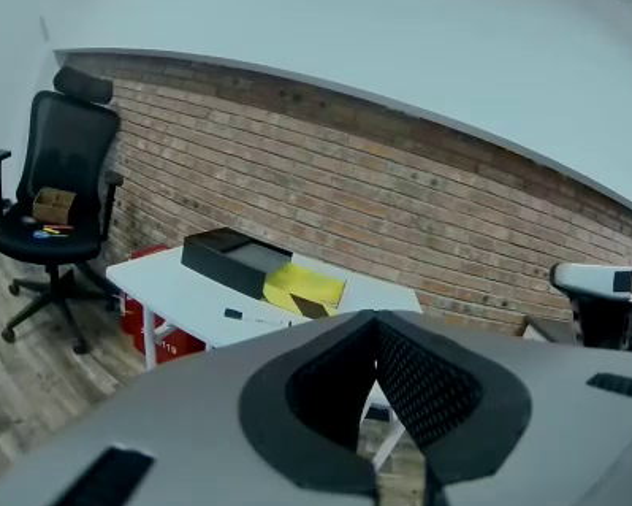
Quick one: depth of point (544, 321) in inches? Tell me briefly.
About 32.0 inches.
Which sits further from the lens, point (566, 337) or point (186, 287)? Tell me briefly.
Farther: point (566, 337)
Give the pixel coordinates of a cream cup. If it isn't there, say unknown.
unknown
